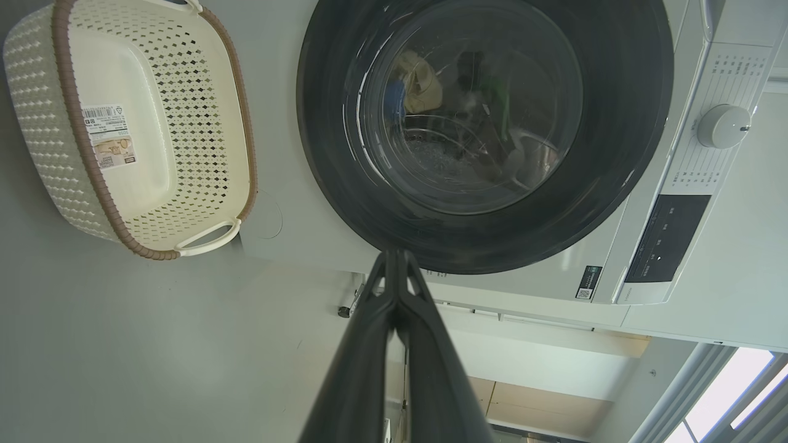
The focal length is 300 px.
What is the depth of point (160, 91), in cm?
42.2
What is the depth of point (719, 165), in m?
0.392
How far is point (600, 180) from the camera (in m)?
0.394
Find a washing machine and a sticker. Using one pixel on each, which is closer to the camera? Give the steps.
Washing machine: pixel (502, 136), depth ≈ 44.8 cm
Sticker: pixel (105, 115), depth ≈ 37.6 cm
Depths: 37.6 < 44.8
Answer: sticker
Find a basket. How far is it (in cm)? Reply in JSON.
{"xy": [124, 71], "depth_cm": 39.0}
